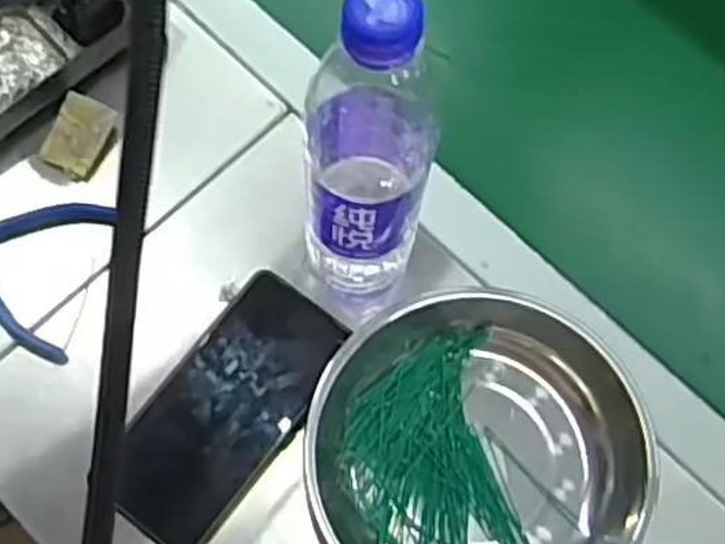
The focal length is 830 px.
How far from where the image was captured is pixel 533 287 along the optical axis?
1.716ft

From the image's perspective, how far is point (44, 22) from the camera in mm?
566

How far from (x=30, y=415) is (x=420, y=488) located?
239 mm

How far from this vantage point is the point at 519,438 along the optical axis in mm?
488

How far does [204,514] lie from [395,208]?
0.668 ft

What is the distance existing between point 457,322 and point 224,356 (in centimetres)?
14.2

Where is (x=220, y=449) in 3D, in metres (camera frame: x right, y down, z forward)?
(-0.082, 0.103, 0.473)

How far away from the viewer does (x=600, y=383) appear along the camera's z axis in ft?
1.542

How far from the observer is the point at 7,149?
1.793ft

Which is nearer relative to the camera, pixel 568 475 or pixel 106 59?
pixel 568 475

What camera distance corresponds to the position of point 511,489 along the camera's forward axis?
0.480m

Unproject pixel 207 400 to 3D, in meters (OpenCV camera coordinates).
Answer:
(-0.091, 0.075, 0.477)

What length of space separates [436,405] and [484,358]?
1.68 inches

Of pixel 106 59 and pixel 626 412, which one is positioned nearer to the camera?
pixel 626 412

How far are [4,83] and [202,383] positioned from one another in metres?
0.242

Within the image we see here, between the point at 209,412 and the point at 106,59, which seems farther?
the point at 106,59

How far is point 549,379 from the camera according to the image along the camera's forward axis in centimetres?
48.9

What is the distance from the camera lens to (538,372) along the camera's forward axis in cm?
49.3

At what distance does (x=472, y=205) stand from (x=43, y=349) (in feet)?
0.935

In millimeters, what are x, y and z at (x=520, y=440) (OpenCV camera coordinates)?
(94, 99, 487)

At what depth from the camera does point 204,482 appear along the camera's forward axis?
467mm
